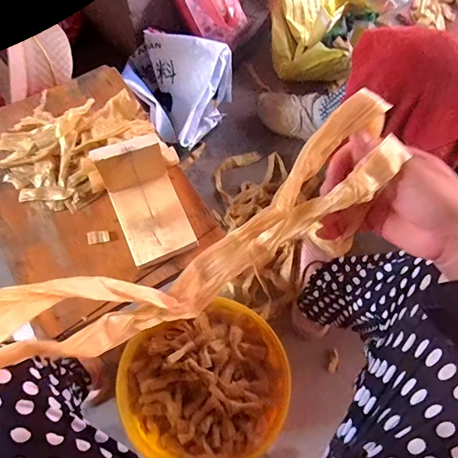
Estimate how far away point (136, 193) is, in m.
0.42
